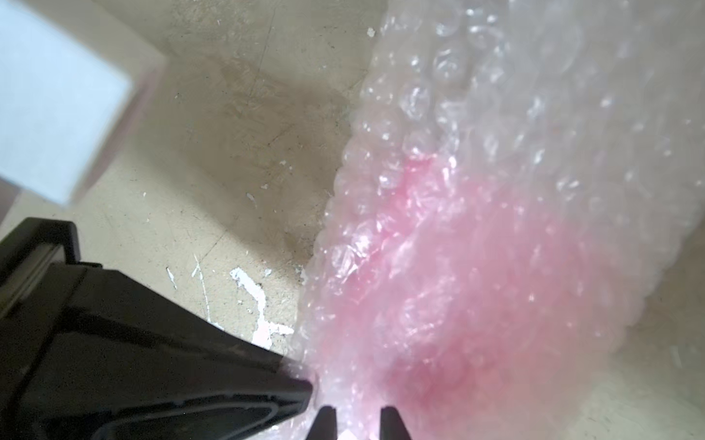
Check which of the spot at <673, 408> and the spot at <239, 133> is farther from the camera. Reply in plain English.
I think the spot at <239, 133>.
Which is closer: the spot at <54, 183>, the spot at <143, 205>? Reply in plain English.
The spot at <54, 183> is closer.
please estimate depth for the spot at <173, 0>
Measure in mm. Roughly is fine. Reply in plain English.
Maybe 276 mm.
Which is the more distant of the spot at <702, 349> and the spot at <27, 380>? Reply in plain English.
Probably the spot at <702, 349>.
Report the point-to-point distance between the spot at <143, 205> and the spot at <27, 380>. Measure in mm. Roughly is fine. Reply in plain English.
They're about 220 mm apart.
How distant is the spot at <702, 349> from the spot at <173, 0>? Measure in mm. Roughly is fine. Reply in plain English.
391 mm
